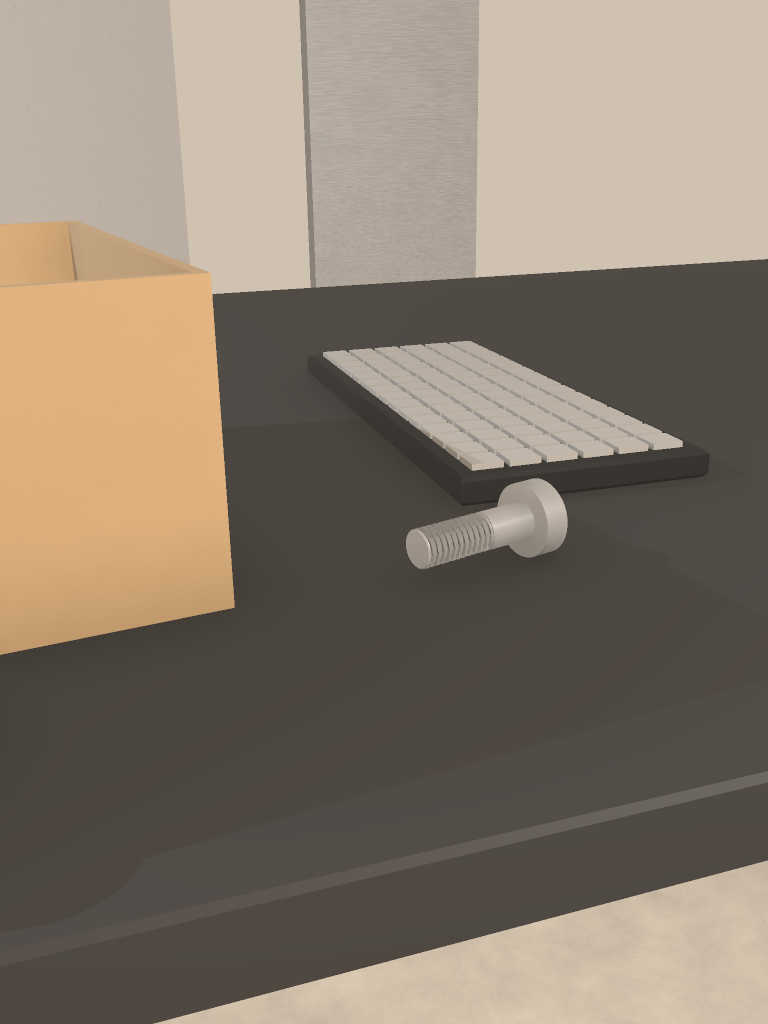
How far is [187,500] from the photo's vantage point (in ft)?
1.184

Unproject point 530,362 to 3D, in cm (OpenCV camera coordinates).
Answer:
(10.8, -11.1, 77.3)

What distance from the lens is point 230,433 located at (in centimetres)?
60.3

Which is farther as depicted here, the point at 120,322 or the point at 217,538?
the point at 217,538

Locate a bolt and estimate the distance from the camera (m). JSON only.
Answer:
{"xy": [511, 523], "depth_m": 0.405}

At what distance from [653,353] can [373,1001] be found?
72.5 centimetres

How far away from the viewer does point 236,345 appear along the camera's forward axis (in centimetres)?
85.4

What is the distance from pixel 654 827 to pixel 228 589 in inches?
6.87

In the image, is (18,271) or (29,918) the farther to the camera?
(18,271)

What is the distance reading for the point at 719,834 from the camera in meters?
0.278

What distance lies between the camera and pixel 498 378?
0.649 metres

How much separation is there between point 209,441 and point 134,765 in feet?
0.387

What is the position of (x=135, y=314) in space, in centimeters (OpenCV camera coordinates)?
(-7.9, -6.3, 33.4)

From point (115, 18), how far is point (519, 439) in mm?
4936

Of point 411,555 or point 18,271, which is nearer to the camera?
point 411,555

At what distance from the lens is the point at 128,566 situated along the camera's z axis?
0.359 meters

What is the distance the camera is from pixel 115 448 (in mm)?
345

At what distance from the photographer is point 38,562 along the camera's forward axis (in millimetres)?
346
